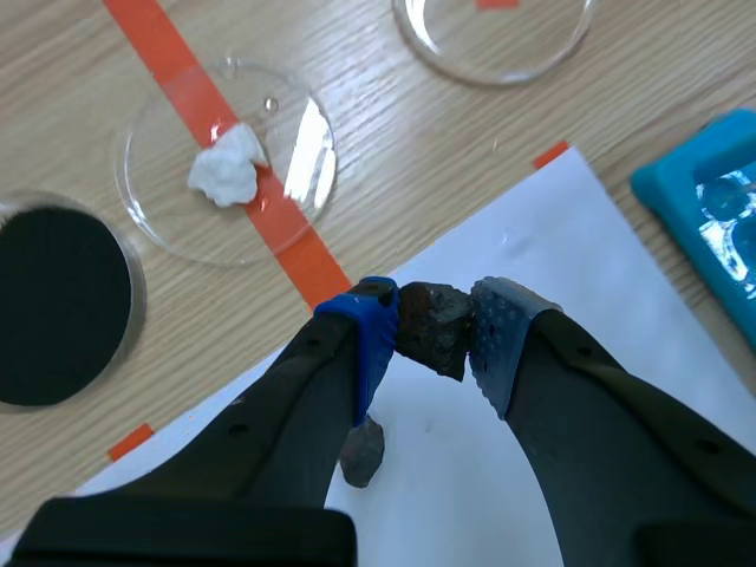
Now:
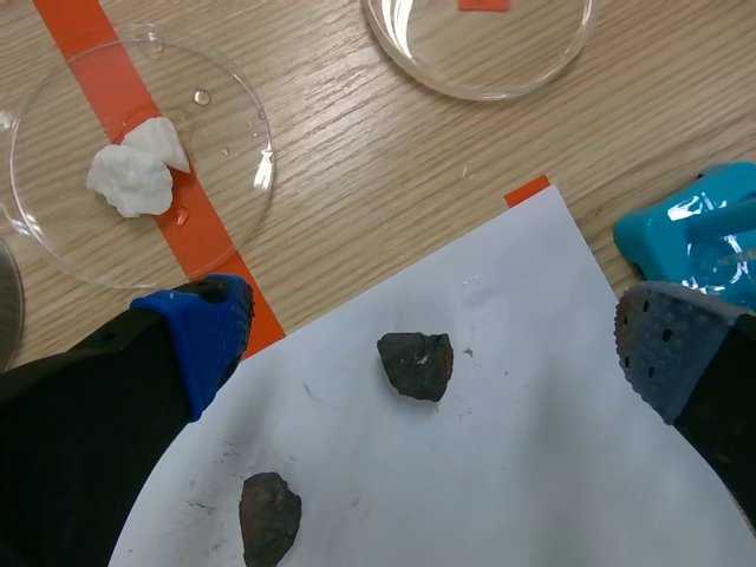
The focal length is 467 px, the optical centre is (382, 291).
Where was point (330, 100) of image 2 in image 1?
[375, 97]
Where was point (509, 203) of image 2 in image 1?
[536, 166]
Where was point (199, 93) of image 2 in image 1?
[269, 102]
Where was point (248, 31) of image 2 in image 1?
[303, 47]
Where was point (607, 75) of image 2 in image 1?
[611, 49]
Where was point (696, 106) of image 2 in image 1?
[695, 67]
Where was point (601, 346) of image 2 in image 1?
[629, 282]
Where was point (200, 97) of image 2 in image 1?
[270, 105]
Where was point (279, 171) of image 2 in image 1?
[339, 159]
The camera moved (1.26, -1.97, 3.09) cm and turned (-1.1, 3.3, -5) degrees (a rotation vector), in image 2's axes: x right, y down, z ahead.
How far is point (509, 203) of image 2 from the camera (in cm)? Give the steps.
Same point in image 1: (536, 166)
Lens distortion: small
Corrected for the turn = (536, 166) rotated by (1.1, -3.3, 5) degrees = (518, 171)
Shift in y = 171 - 203 = -32 px
Pixels from centre = 171 - 291 = -120 px
Depth = (focal length * move down - pixels from centre * move ahead) / shift = (467 * (-1.97) - (-120) * 3.09) / (-32) = (-919.99 - (-370.8)) / (-32) = -549.19 / (-32) = 17.2 cm
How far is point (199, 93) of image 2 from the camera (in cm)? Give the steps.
Same point in image 1: (269, 102)
Lens distortion: small
Corrected for the turn = (269, 102) rotated by (1.1, -3.3, 5) degrees = (257, 78)
Shift in x = 257 - 199 = 58 px
Pixels from centre = 257 - 382 = -125 px
Depth = (focal length * move right - pixels from centre * move ahead) / shift = (467 * 1.26 - (-125) * 3.09) / 58 = (588.42 - (-386.25)) / 58 = 974.67 / 58 = 16.8 cm
